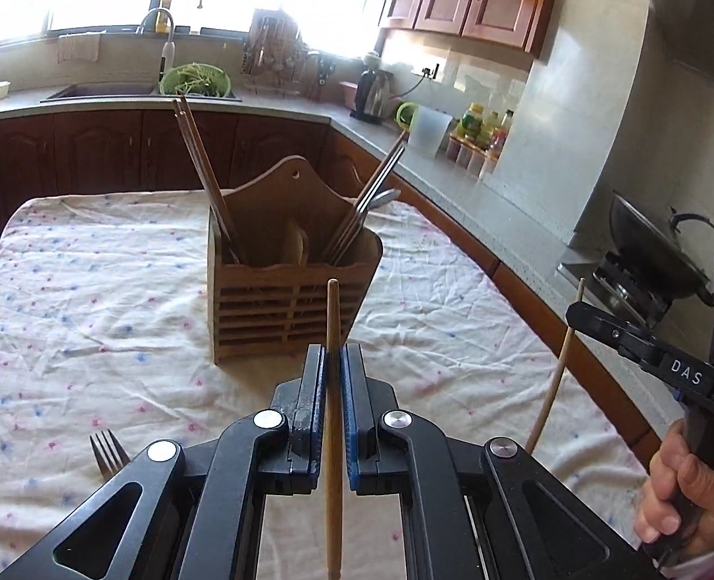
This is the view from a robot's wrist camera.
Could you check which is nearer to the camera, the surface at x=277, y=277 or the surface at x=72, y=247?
surface at x=277, y=277
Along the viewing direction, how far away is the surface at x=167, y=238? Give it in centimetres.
43.1
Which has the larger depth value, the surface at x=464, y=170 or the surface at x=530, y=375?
surface at x=464, y=170
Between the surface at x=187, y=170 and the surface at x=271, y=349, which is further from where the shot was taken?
surface at x=187, y=170
